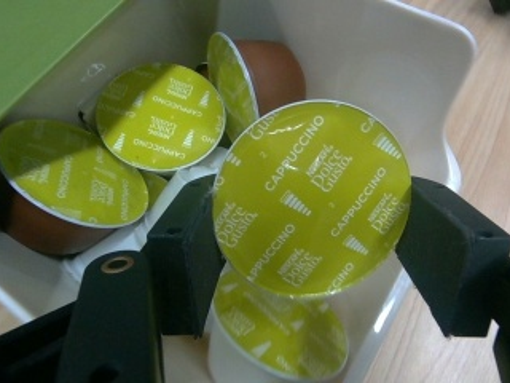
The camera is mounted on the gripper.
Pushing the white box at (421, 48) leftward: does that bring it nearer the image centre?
yes

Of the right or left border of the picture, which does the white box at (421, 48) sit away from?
left

